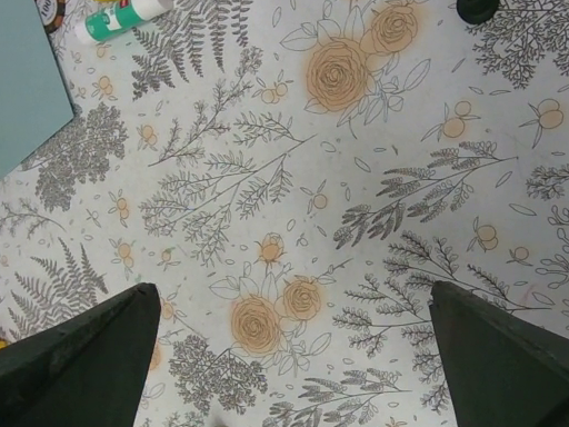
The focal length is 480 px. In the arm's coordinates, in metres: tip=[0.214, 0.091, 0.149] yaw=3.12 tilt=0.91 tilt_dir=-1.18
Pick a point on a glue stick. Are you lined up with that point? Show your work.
Glue stick: pixel (149, 2)
Where the gripper would land if lowered vertically: (411, 251)
Gap right in the picture ≈ -0.176 m
Gap up in the picture ≈ 0.164 m
Picture right, in the arm's axes = (cos(yaw), sin(yaw)) = (cos(3.12), sin(3.12)) = (-1.000, 0.022)
Picture up, in the arm's axes = (-sin(yaw), cos(yaw)) = (-0.022, -1.000)
Move = gap right × picture right + gap up × picture up = -0.176 × (-1.000, 0.022) + 0.164 × (-0.022, -1.000) = (0.172, -0.168) m
Goal = tip + move = (0.214, 0.091) + (0.172, -0.168) = (0.386, -0.077) m
Distance to move = √(0.172² + (-0.168)²) = 0.240 m
Lined up (within 0.02 m)? 0.240 ≥ 0.02, so no
